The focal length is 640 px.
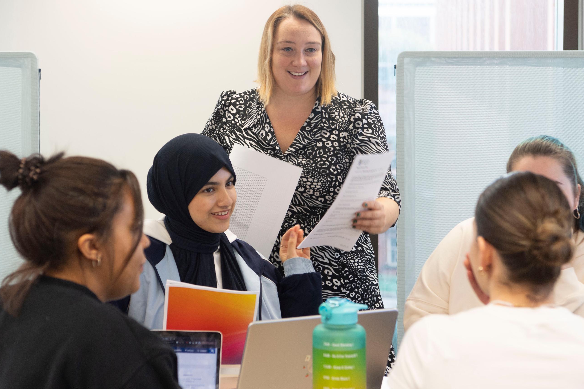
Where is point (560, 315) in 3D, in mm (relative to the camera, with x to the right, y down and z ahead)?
(393, 178, 931)

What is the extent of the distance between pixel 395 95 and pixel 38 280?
2.17m

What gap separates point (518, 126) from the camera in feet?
8.41

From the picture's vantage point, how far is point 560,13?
10.9 ft

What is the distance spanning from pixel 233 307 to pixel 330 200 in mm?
776

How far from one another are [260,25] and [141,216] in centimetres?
241

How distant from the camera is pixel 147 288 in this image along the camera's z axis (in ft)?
5.65

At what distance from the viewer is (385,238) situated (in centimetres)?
338

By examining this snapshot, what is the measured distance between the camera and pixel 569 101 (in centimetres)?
257

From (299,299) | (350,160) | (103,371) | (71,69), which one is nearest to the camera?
(103,371)

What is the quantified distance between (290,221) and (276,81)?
1.67 feet

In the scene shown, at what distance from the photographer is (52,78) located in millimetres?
3272

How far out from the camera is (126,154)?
330 centimetres

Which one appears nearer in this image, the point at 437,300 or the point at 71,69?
the point at 437,300

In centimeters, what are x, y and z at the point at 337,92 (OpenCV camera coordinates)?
(17, -37, 232)

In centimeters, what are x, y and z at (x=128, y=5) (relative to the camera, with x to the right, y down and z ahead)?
(-83, -97, 325)

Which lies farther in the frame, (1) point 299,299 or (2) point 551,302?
(1) point 299,299

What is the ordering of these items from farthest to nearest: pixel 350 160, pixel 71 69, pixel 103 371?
pixel 71 69
pixel 350 160
pixel 103 371

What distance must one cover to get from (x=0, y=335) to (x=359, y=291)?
143cm

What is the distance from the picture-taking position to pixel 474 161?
8.36 feet

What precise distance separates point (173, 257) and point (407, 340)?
984 mm

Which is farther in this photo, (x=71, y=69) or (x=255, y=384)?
(x=71, y=69)

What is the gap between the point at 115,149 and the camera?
330cm
